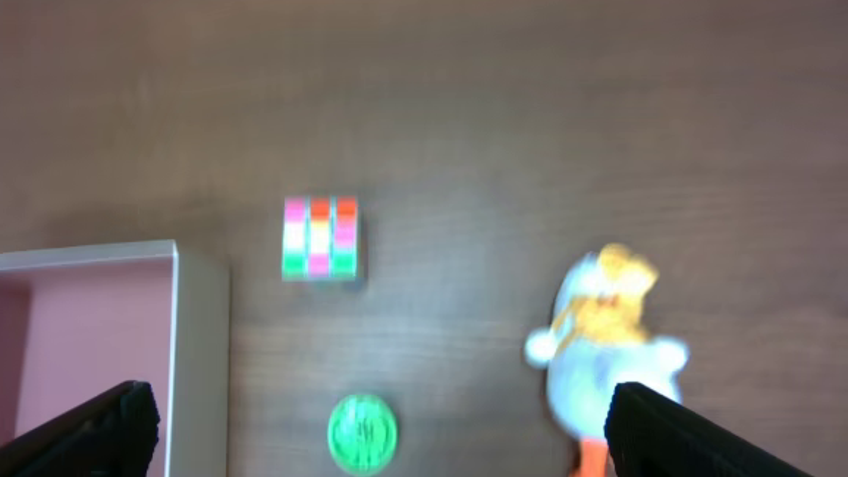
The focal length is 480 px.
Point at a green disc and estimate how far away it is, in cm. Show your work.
Location: (364, 429)
Endpoints: (327, 435), (396, 435)
Size in pixels = 396 - 327 = 69 px
Actual size ~ 5.0 cm
Depth = focal length * actual size / size in pixels = 480 * 5.0 / 69 = 34.8 cm
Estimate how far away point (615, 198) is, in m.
0.38
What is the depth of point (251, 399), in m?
0.38
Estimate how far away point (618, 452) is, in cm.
9.1
